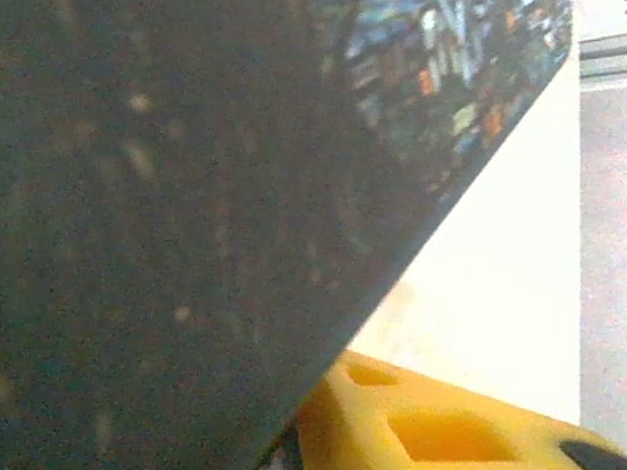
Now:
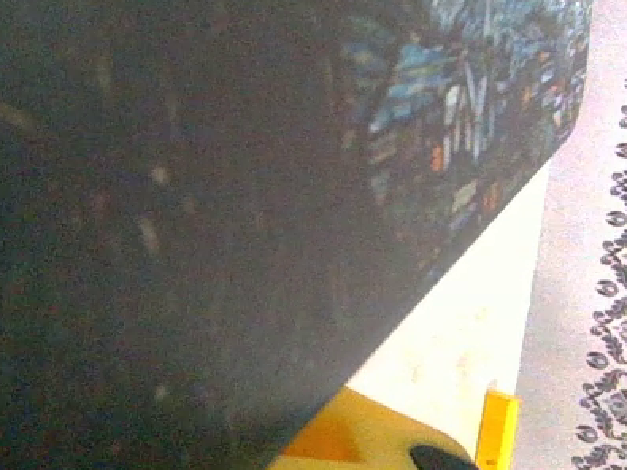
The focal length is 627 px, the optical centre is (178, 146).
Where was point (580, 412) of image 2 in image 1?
out of view
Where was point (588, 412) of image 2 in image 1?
out of view
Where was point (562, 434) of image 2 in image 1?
out of view
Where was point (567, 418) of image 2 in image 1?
out of view
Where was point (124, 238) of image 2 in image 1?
moved
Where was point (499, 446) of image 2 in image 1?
out of view
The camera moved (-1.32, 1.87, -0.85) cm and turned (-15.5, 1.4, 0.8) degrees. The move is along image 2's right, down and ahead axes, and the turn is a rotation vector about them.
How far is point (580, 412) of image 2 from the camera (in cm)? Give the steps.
In image 1: out of view, so can't triangulate
Estimated depth ≈ 51.0 cm
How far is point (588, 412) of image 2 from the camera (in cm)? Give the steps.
In image 1: out of view, so can't triangulate
Estimated depth ≈ 50.7 cm
